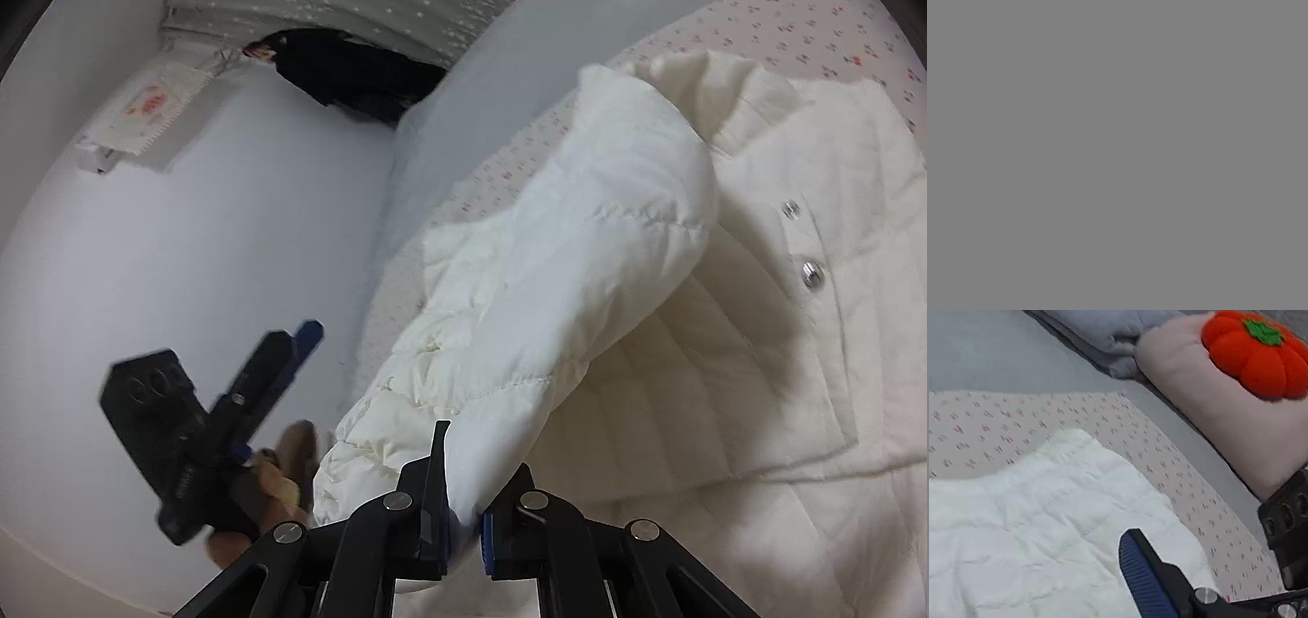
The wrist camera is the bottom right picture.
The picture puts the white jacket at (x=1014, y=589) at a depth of 0.22 meters.
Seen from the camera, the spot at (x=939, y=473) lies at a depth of 0.33 meters.
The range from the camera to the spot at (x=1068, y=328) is 0.89 meters.
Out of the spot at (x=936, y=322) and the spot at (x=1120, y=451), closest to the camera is the spot at (x=1120, y=451).
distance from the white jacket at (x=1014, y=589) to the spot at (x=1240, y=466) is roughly 0.65 meters
